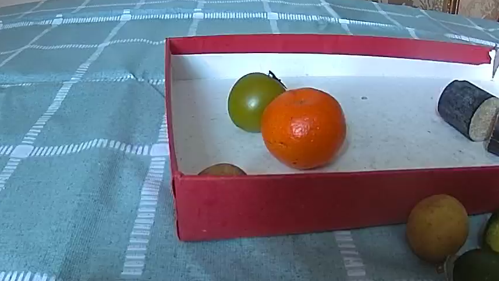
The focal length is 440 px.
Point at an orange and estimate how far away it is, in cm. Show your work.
Pixel: (305, 122)
Opposite edges: (261, 128), (346, 128)
Apparent size = 346 - 261 = 85 px
Real size ≈ 4.3 cm
Depth = focal length · real size / apparent size = 440 · 4.3 / 85 = 22.3 cm
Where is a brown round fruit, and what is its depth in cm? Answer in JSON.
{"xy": [438, 222], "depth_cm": 16.0}
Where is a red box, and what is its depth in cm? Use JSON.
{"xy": [399, 75], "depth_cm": 33.8}
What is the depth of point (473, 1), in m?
0.977
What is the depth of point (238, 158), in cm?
23.2
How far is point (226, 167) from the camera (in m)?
0.183
